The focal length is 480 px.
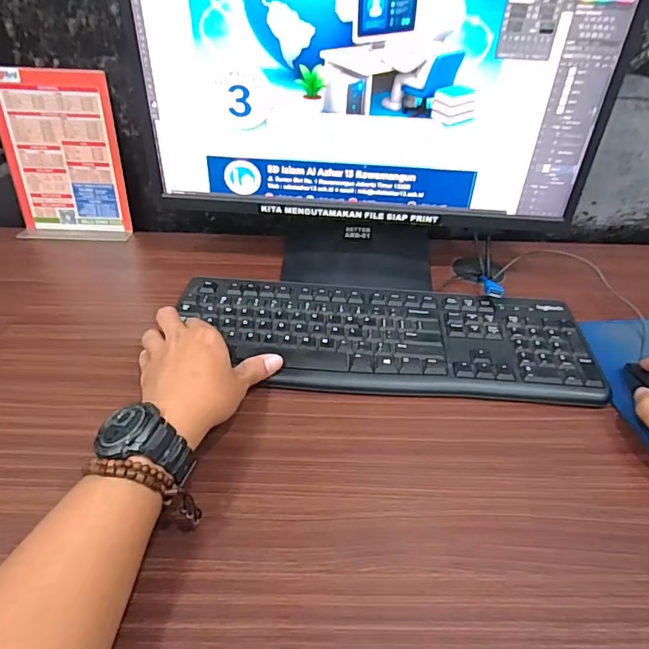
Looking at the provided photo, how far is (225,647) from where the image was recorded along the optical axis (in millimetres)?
298

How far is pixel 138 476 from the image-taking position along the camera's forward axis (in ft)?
0.973

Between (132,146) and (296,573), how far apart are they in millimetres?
570

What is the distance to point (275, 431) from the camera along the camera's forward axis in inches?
16.66

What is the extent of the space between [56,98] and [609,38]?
63.2 centimetres

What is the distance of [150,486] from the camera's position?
0.299 meters

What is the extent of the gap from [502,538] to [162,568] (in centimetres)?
23.8

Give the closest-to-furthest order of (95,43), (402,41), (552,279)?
(402,41) < (95,43) < (552,279)

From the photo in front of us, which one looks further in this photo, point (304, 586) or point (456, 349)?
point (456, 349)

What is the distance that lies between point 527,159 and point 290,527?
44.5cm

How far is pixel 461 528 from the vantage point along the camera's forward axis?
0.356 meters

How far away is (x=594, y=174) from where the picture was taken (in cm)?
66.4

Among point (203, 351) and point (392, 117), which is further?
point (392, 117)

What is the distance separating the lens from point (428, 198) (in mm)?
553

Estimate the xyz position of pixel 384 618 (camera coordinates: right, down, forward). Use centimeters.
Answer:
(3.8, 18.7, 31.4)

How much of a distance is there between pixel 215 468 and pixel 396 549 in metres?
0.154

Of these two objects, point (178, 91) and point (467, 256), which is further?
point (467, 256)

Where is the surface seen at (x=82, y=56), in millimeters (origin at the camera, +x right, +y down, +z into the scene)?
(-294, -327, 566)

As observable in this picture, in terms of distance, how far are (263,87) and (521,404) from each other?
40.8 centimetres

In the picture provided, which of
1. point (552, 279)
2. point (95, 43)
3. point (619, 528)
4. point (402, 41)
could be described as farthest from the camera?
point (552, 279)

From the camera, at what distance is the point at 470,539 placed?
35.0 centimetres

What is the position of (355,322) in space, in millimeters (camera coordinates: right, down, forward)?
(33, -3, 507)

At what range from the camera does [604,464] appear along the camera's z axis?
405 millimetres
